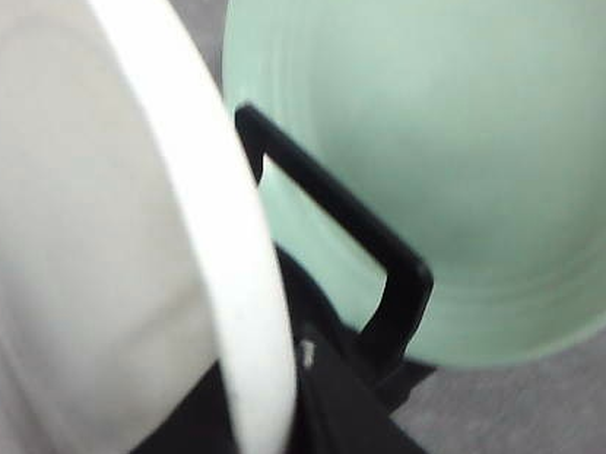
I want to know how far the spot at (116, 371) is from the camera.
About 15.9 centimetres.
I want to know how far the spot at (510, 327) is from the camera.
About 23.3 centimetres.
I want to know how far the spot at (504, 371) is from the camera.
About 28.7 centimetres.
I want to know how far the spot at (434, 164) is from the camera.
About 26.8 centimetres.
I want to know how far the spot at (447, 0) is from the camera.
About 25.0 centimetres.
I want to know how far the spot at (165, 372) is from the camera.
About 14.5 centimetres.
